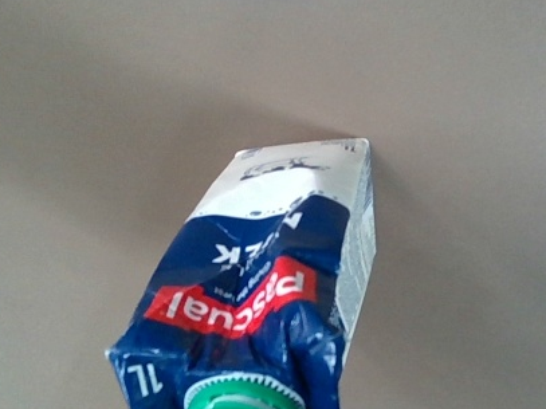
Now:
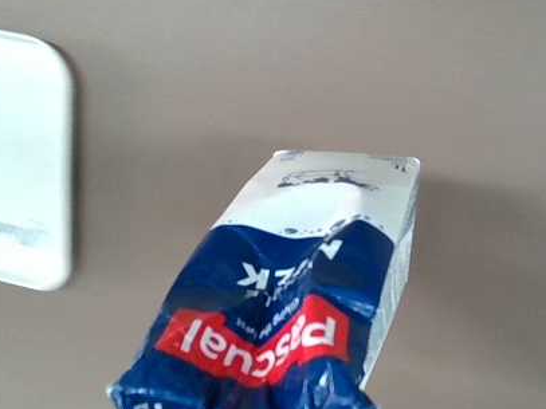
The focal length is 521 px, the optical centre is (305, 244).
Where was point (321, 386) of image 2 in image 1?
moved
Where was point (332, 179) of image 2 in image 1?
moved
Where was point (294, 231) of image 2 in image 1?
moved
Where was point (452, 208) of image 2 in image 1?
[177, 129]
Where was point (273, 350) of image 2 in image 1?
moved
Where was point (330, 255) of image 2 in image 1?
moved
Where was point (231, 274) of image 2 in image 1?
moved
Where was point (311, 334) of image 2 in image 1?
moved
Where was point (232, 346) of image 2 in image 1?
moved
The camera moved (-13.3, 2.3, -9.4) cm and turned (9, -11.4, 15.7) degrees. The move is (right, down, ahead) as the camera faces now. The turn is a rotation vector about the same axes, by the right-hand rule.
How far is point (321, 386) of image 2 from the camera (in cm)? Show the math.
Match in image 1: it moved, so can't triangulate
Estimated depth ≈ 10.6 cm
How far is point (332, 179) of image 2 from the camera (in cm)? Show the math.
Match in image 1: it moved, so can't triangulate
Estimated depth ≈ 19.6 cm
